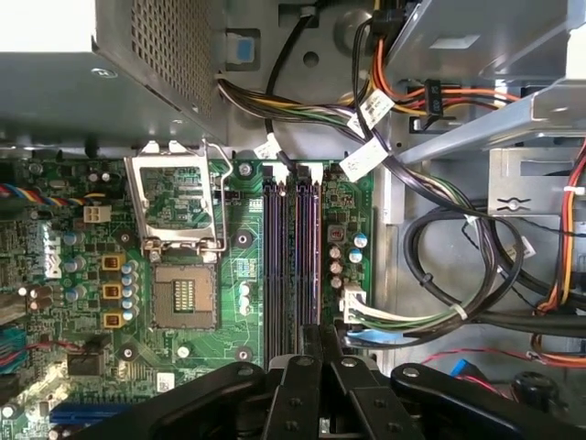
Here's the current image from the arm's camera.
What is the distance between the camera and the open socket @ (184, 303)?
=> roughly 23.1 centimeters
Give me the depth of the spot at (461, 299).
=> roughly 24.4 centimeters
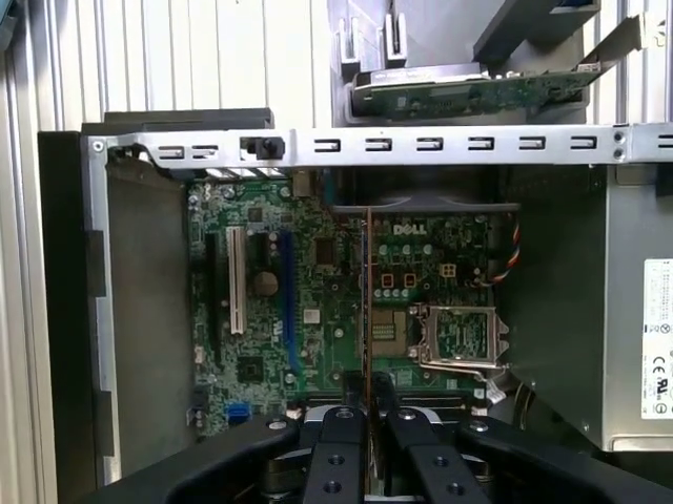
What is the distance between the camera and the spot at (437, 248)?
=> roughly 33.8 centimeters
Give me the depth of the spot at (348, 452).
=> roughly 9.4 centimeters
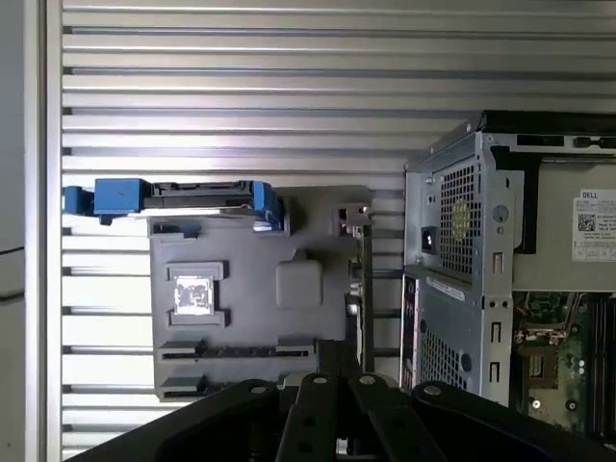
What is the distance between the camera and the spot at (89, 207)?
=> roughly 22.5 centimeters
Give me the depth of the spot at (422, 55).
=> roughly 37.2 centimeters
